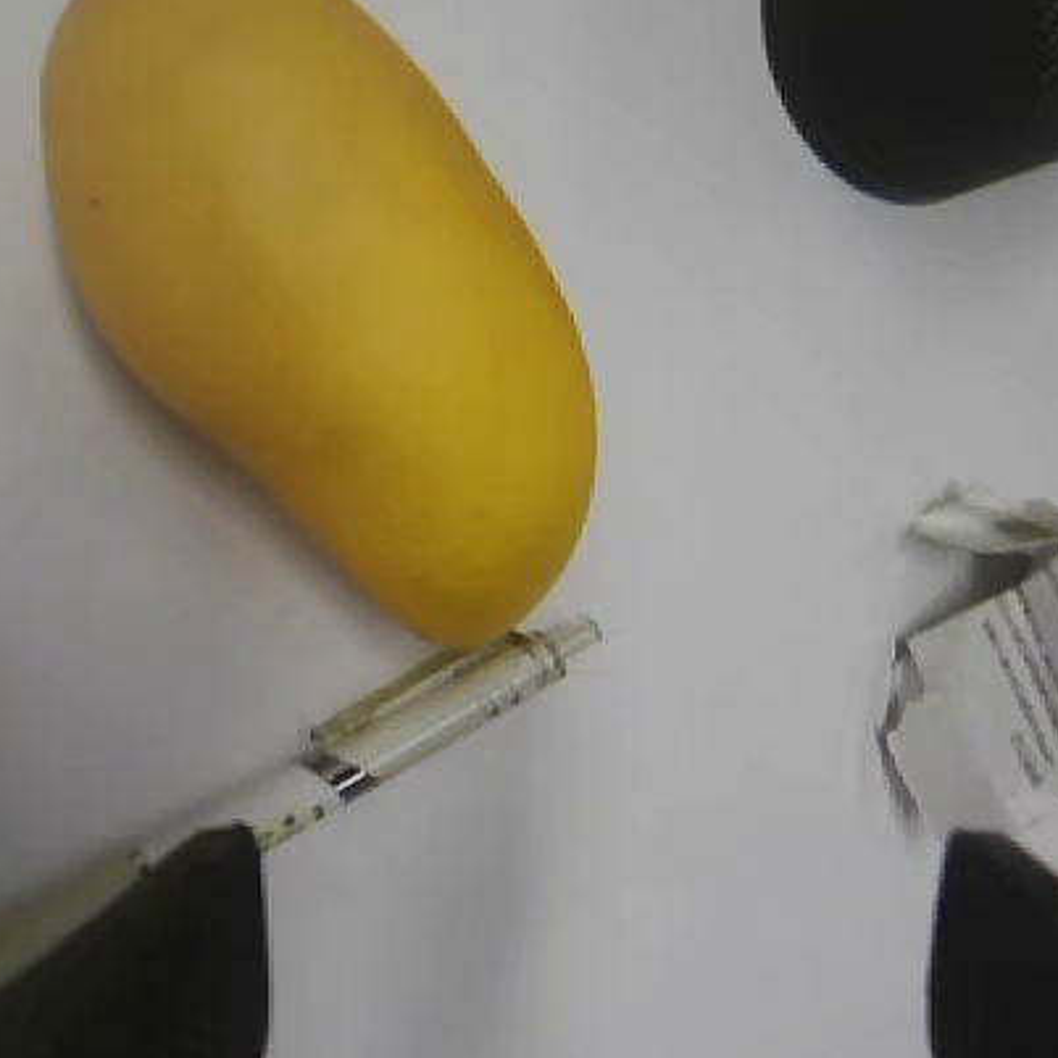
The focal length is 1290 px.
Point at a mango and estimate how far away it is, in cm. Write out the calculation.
Location: (319, 309)
Edge pixels: (185, 422), (470, 137)
Size in the image = √((470 - 185)² + (422 - 137)²) = 403 px
Physical size ≈ 6.3 cm
Depth = focal length · physical size / size in the image = 1290 · 6.3 / 403 = 20.2 cm
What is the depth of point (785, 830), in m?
0.29
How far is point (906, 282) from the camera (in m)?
0.30
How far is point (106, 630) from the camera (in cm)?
22.1
